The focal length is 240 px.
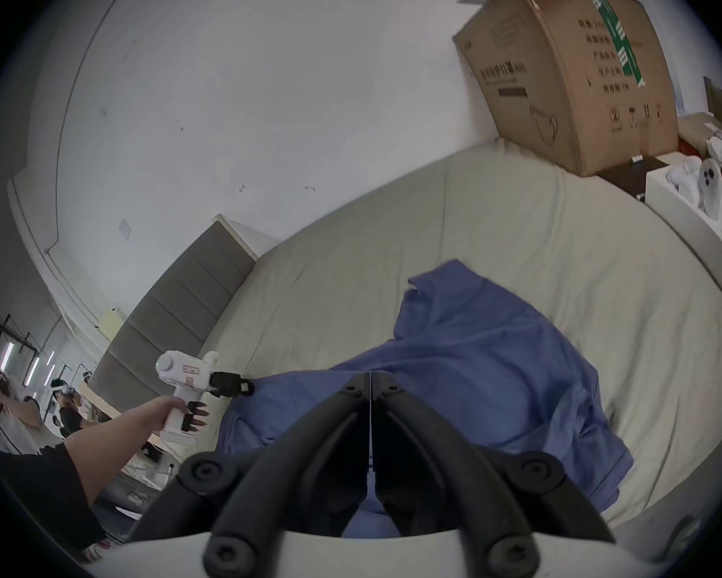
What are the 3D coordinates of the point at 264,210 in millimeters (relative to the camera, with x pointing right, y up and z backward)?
(-540, 431, -1186)

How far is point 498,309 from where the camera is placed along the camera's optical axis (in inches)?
11.30

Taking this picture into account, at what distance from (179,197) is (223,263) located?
610 mm

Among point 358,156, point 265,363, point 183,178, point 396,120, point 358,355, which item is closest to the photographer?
point 358,355

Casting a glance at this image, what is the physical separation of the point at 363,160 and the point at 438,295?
84.8 centimetres

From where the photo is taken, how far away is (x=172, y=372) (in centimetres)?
35.3

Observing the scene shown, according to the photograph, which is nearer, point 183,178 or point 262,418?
point 262,418

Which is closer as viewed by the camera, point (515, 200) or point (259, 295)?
point (515, 200)

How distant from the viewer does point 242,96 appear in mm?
764

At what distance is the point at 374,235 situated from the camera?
0.68 meters

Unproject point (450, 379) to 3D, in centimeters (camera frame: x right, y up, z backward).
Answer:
(10.8, -11.1, -26.0)

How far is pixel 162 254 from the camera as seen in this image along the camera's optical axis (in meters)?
1.51

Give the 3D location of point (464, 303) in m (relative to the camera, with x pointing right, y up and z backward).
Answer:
(0.154, -0.022, -0.329)

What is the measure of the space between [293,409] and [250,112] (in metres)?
1.20

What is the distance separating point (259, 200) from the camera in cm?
114.4

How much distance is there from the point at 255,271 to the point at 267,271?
8.40 inches

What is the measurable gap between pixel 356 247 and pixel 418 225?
0.20 meters

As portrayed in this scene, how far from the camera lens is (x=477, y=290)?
1.079ft

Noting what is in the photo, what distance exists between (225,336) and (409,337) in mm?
755

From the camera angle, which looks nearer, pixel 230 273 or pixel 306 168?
pixel 306 168

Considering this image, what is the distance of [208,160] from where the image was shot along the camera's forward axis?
0.99 metres

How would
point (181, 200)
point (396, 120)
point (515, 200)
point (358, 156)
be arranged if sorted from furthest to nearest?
1. point (181, 200)
2. point (358, 156)
3. point (396, 120)
4. point (515, 200)

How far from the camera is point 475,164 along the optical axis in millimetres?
676
